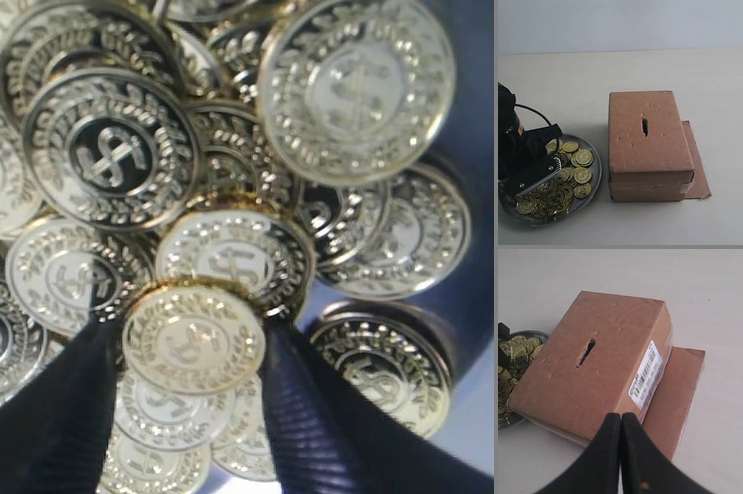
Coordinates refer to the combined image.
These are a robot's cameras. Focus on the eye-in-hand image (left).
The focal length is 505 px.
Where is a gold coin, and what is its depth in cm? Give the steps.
Pixel: (193, 338)
Endpoints: (123, 340), (264, 340)
Size in pixels = 264 − 123 = 141 px
Physical size ≈ 3.2 cm
Depth = focal length × physical size ÷ size in pixels = 505 × 3.2 ÷ 141 = 11.5 cm
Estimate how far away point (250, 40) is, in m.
0.09
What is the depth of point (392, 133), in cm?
9.2
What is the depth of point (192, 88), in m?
0.09
